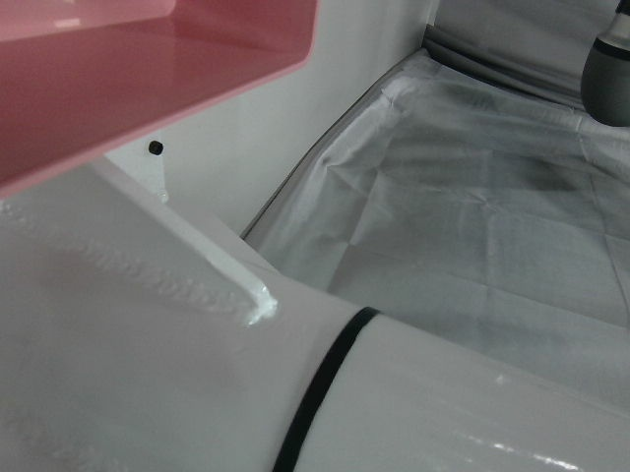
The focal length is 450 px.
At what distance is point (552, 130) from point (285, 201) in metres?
0.725

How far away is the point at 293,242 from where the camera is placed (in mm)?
576

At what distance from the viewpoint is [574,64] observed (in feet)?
3.715

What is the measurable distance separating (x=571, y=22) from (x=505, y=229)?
2.378 feet

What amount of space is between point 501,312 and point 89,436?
486 millimetres

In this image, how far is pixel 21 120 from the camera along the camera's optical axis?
0.180 metres

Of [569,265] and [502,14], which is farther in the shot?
[502,14]

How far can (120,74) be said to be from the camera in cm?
22.6

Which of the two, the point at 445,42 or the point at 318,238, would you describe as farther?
the point at 445,42

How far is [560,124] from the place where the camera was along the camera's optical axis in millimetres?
1049

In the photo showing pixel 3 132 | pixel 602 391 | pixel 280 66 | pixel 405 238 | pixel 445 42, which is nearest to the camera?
pixel 3 132

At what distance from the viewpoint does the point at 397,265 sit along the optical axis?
0.586 meters

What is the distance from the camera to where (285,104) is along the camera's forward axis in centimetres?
54.5

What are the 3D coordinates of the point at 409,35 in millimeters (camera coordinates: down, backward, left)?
(-476, -1079, -222)

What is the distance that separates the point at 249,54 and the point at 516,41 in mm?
1113

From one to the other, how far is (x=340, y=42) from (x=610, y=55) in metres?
0.408

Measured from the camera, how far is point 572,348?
526mm

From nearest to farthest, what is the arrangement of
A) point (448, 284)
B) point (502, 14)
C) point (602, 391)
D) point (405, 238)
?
point (602, 391), point (448, 284), point (405, 238), point (502, 14)

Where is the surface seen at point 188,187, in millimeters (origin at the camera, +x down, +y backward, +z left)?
(-44, -408, 115)

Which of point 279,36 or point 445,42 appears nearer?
point 279,36

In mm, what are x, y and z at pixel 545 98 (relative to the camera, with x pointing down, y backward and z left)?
(-352, -1163, -588)

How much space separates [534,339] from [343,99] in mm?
464

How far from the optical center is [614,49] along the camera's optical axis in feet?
2.203
